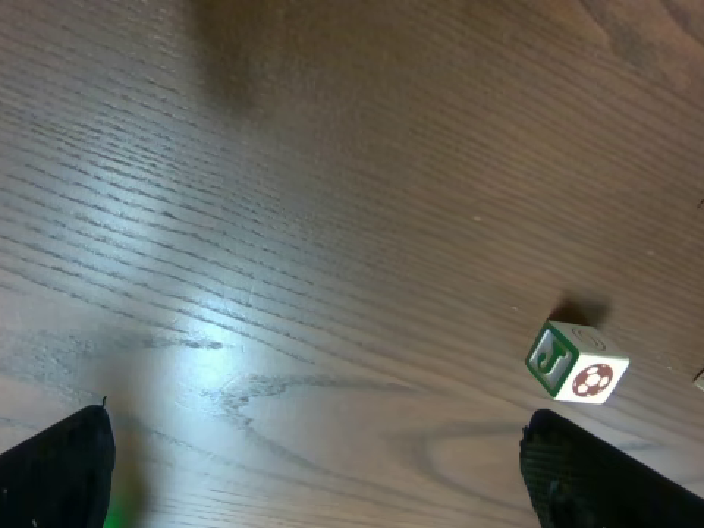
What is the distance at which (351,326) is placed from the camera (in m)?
0.232

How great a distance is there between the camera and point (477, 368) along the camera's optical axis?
0.263 metres

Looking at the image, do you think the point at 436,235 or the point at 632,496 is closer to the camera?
the point at 632,496

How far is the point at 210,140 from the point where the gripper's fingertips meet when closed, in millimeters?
126

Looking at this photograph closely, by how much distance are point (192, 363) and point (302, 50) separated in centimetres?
14.7

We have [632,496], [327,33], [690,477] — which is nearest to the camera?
[632,496]

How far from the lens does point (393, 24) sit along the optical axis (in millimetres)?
176

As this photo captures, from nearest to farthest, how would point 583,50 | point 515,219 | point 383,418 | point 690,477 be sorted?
point 583,50 < point 515,219 < point 383,418 < point 690,477

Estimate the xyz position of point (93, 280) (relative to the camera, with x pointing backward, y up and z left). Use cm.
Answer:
(-19.3, -0.7, 11.0)

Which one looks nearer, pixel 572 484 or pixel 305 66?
pixel 572 484

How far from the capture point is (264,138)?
0.184 m

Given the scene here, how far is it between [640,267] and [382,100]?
0.544ft

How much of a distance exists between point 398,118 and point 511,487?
0.255m

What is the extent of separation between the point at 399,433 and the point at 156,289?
0.518 ft

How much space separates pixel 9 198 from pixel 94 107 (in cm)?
5.0

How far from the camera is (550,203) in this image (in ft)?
0.739

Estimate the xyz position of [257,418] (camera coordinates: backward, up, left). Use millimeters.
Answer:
(-246, -81, 50)

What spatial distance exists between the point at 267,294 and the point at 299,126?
0.248ft

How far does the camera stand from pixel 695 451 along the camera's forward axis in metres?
0.341

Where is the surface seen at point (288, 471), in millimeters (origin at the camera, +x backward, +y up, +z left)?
(-269, -118, 37)

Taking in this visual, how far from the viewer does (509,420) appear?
0.941 feet

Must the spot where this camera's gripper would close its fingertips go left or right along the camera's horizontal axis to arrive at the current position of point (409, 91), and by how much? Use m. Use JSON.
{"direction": "right", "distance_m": 0.030}

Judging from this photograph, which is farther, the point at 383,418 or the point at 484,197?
the point at 383,418

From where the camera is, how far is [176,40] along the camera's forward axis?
0.162m

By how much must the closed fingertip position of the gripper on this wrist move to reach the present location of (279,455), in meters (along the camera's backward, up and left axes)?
(-0.167, -0.072, 0.033)

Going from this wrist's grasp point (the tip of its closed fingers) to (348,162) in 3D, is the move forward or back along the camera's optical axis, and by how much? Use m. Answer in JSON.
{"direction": "forward", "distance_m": 0.100}

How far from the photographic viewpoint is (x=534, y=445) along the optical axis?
0.094m
